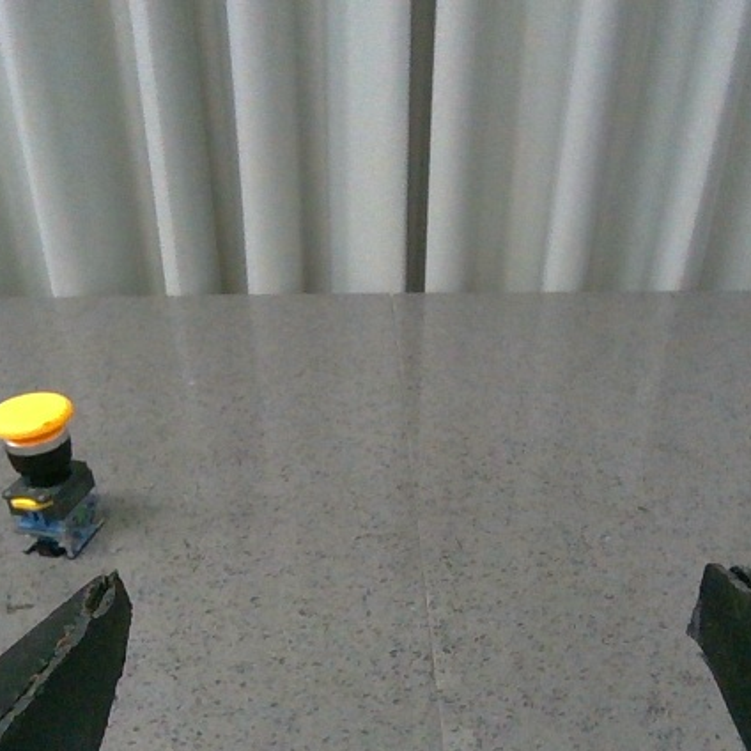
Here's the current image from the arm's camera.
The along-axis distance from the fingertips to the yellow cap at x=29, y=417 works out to 20.9 cm.
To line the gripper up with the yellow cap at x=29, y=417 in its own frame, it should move 15.0 cm left and 8.7 cm down.
